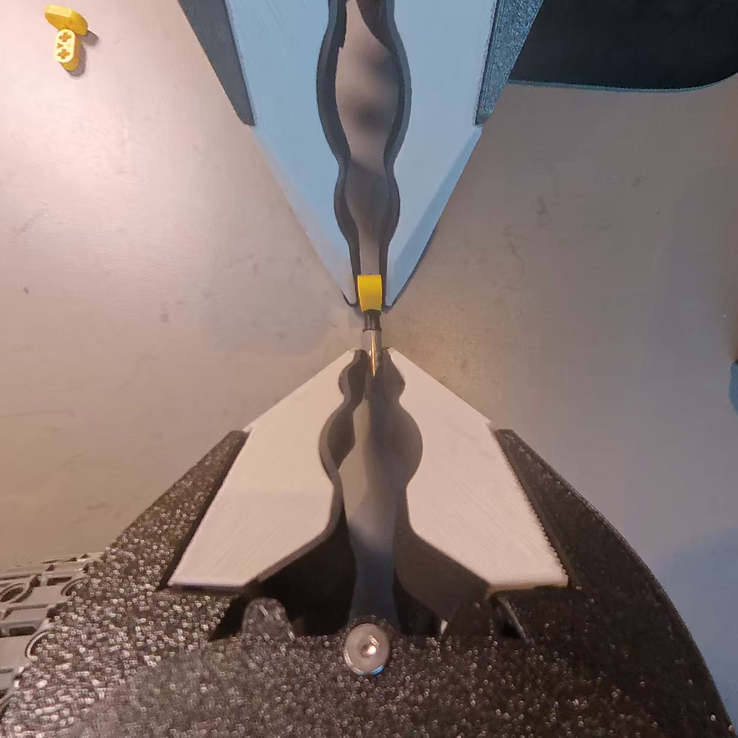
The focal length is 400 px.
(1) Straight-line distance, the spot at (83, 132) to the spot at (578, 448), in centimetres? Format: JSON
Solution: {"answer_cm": 24}
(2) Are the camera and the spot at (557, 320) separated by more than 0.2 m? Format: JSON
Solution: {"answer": false}
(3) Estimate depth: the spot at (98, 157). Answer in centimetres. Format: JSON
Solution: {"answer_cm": 17}
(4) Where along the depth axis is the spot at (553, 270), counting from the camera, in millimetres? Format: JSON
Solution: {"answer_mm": 165}
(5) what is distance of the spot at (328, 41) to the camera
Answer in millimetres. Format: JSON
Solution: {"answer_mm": 105}
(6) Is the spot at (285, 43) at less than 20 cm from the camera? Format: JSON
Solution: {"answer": true}
